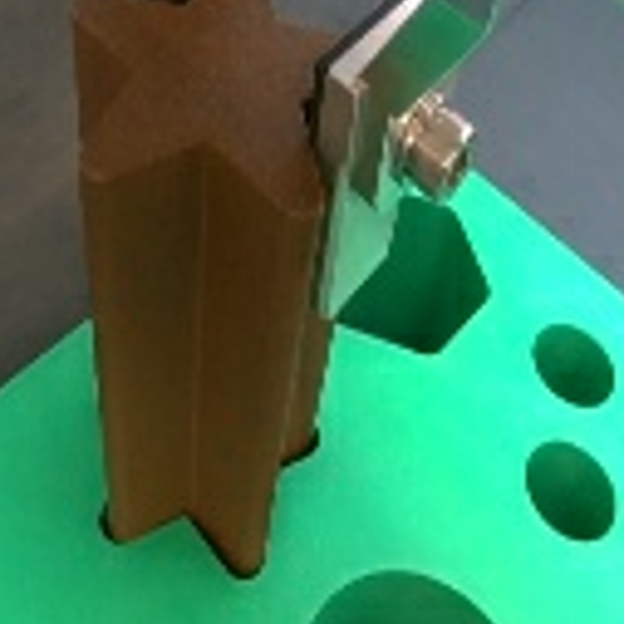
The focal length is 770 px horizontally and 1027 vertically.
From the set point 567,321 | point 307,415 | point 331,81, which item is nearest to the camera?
point 331,81

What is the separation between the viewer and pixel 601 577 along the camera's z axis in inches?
7.32

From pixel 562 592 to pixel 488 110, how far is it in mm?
211

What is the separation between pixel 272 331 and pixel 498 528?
0.09 m

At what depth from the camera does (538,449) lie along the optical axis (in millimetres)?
203

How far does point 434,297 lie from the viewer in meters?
0.26

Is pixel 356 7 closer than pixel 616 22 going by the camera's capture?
Yes

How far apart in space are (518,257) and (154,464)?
128mm

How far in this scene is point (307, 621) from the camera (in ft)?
0.56

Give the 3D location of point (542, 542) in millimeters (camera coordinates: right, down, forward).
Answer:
(54, 41, 188)

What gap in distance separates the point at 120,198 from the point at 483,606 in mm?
112

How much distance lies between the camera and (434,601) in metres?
0.18

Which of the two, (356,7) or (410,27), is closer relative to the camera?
(410,27)

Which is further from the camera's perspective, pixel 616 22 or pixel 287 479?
pixel 616 22

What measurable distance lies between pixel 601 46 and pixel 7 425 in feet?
1.07

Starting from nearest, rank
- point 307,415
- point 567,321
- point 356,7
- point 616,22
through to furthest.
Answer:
point 307,415
point 567,321
point 356,7
point 616,22

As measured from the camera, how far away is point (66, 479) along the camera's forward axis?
0.18 meters

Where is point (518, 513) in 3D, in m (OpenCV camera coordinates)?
(0.049, 0.036, 0.192)

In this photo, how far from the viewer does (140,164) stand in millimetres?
110

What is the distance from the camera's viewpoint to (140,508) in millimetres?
164

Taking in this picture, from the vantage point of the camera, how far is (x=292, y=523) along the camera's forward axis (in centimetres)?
18.1

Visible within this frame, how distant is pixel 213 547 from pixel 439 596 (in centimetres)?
5.3

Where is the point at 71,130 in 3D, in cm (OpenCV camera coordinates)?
(-8.3, -4.7, 25.9)
